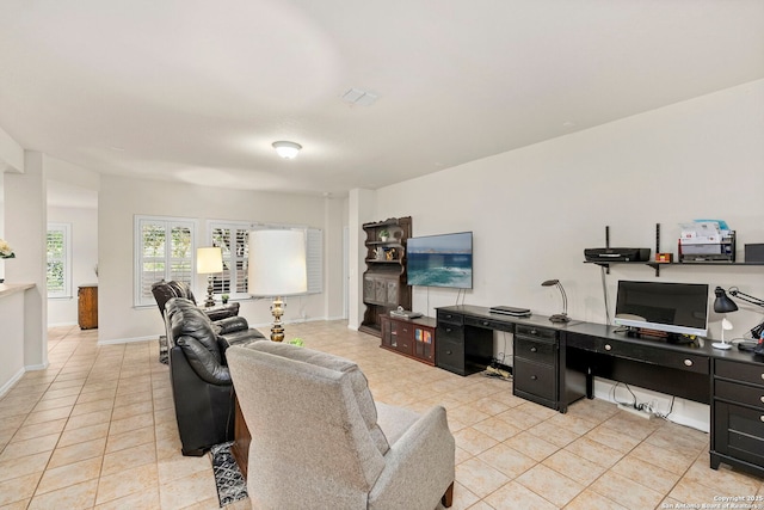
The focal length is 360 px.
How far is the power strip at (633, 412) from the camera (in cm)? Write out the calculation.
Edge pixels: (617, 404), (652, 417)
Actual size: about 33.5 cm
Size in the image = sqrt((652 - 617)^2 + (417 - 404)^2) = 37 px
Distance = focal length * actual size / size in the image = 360 * 33.5 / 37 = 325.9 cm
